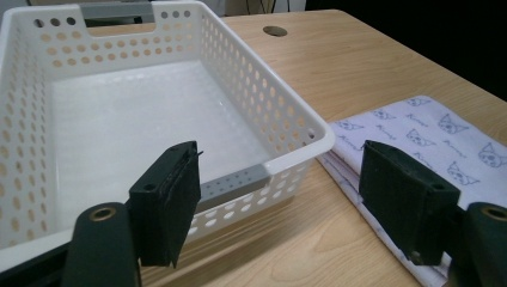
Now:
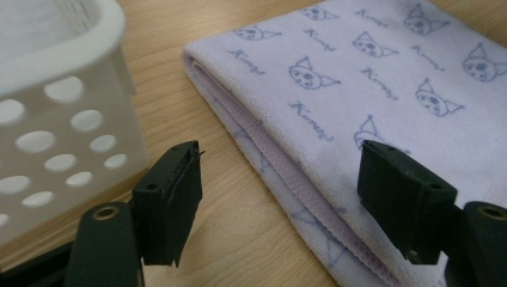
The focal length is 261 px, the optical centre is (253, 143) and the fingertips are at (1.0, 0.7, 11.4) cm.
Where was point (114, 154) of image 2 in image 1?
[279, 190]
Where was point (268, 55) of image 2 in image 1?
[359, 140]
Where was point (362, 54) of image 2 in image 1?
[413, 143]
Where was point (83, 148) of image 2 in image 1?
[274, 186]
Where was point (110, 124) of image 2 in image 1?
[289, 176]
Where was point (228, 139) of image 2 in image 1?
[334, 185]
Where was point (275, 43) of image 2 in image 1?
[361, 132]
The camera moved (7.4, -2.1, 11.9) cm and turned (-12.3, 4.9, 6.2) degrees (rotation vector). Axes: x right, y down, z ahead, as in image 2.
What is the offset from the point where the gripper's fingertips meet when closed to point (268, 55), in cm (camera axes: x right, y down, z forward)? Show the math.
In image 1: (359, 140)
Lens distortion: small
Corrected for the turn = (359, 140) rotated by (12.3, -4.9, -6.2) degrees = (333, 74)
Shift in x = 333 - 268 = 65 px
Pixels from centre = 333 - 253 = 80 px
Depth = (focal length · move right - pixels from centre · move ahead) / shift = (261 · 7.4 - 80 · 11.9) / 65 = (1931.4 - 952) / 65 = 979.4 / 65 = 15.1 cm
Right of the camera = (x - centre x) · depth / focal length = (268 - 253) · 15.1 / 261 = 0.9 cm
Down from the camera = (y - centre y) · depth / focal length = (55 - 143) · 15.1 / 261 = -5.1 cm
Offset = (right, down, depth) - fingertips = (0.9, -5.1, 15.1) - (1.0, 0.7, 11.4) = (-0.1, -5.8, 3.7) cm
Between the fingers? no
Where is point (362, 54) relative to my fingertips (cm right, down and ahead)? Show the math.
In image 1: (413, 143)
Lens distortion: small
Corrected for the turn = (413, 143) rotated by (12.3, -4.9, -6.2) degrees = (384, 71)
Shift in x = 384 - 362 = 22 px
Pixels from centre = 384 - 253 = 131 px
Depth = (focal length · move right - pixels from centre · move ahead) / shift = (261 · 7.4 - 131 · 11.9) / 22 = (1931.4 - 1558.9) / 22 = 372.5 / 22 = 16.9 cm
Right of the camera = (x - centre x) · depth / focal length = (362 - 253) · 16.9 / 261 = 7.1 cm
Down from the camera = (y - centre y) · depth / focal length = (54 - 143) · 16.9 / 261 = -5.8 cm
Offset = (right, down, depth) - fingertips = (7.1, -5.8, 16.9) - (1.0, 0.7, 11.4) = (6.1, -6.5, 5.5) cm
Between the fingers? no
